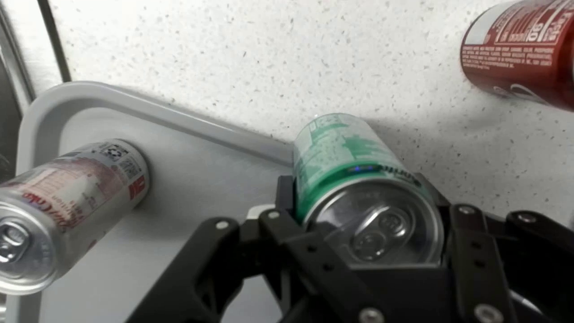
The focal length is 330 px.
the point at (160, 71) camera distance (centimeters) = 24.0
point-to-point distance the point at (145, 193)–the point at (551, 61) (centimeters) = 26.2
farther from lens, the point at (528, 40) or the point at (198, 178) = point at (198, 178)
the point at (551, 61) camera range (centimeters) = 14.2
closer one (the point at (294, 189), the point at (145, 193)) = point at (294, 189)
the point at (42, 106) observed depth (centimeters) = 22.8
